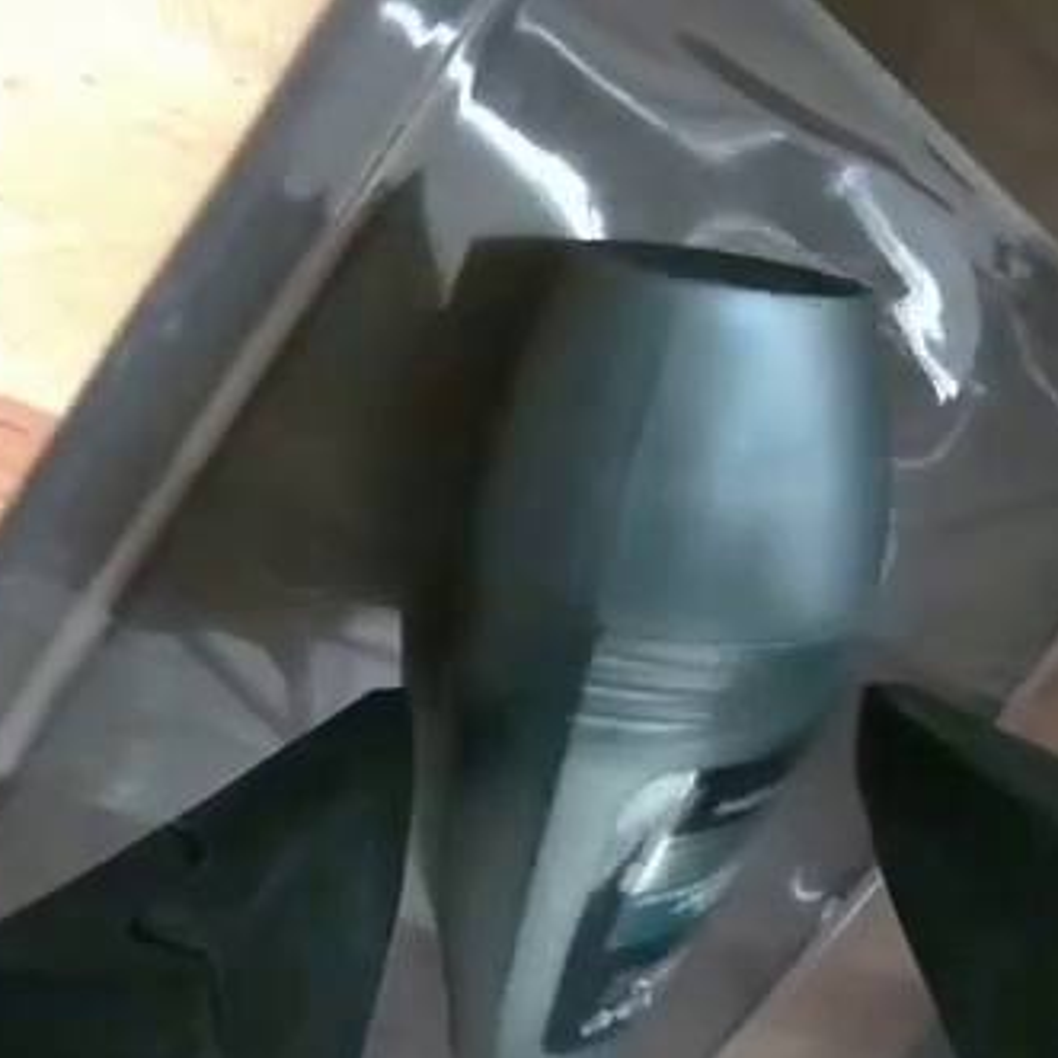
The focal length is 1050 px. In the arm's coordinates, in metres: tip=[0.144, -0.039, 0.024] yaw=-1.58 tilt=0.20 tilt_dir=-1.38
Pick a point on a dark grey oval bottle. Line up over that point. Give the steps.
Dark grey oval bottle: pixel (663, 605)
Going straight down, the gripper lands at: (660, 741)
Offset right in the image ≈ -0.006 m
Offset up in the image ≈ 0.023 m
Image right, in the arm's axes = (cos(yaw), sin(yaw)) = (cos(-1.58), sin(-1.58)) = (-0.009, -1.000)
Image up, in the arm's axes = (-sin(yaw), cos(yaw)) = (1.000, -0.009)
Move = offset right · image right + offset up · image up = -0.006 · (-0.009, -1.000) + 0.023 · (1.000, -0.009) = (0.023, 0.006) m
Target = tip + move = (0.144, -0.039) + (0.023, 0.006) = (0.167, -0.033) m
Length of the move = √(0.023² + 0.006²) = 0.024 m
Lined up already (within 0.02 m)? 0.024 ≥ 0.02, so no
